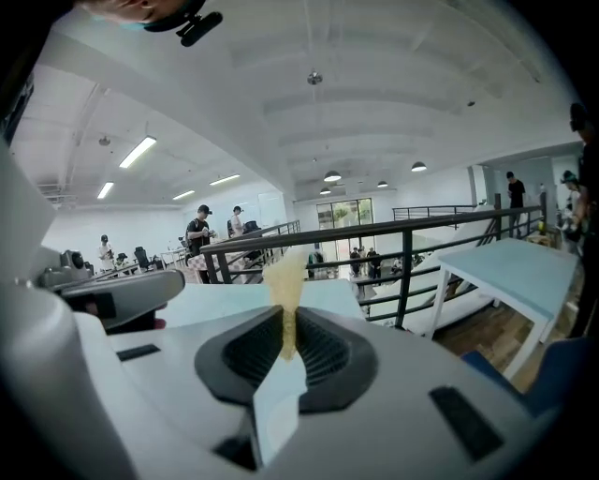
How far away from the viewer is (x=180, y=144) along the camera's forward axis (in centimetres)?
266.5

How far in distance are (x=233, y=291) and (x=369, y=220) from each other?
6.552 m

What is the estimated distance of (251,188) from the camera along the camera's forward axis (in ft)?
16.892

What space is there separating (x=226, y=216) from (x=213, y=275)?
15.870ft

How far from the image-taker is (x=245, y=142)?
177.7 cm

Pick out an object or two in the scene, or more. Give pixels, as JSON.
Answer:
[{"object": "sponge", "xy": [286, 277]}]

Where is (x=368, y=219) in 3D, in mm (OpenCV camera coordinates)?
(3513, -870, 5921)

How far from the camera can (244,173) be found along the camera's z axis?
4886 millimetres

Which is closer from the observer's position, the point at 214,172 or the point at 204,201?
the point at 214,172

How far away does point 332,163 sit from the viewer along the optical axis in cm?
555.1

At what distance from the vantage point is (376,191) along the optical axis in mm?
5557

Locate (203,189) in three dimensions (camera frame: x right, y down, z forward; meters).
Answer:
(-3.656, -2.055, 5.188)

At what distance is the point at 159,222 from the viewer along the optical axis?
4.246m

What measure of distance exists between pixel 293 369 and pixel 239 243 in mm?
852

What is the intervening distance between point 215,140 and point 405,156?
6.547m

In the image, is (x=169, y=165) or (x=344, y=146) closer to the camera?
(x=169, y=165)

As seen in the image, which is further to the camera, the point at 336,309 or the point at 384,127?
the point at 384,127

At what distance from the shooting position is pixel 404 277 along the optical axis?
83.4 cm
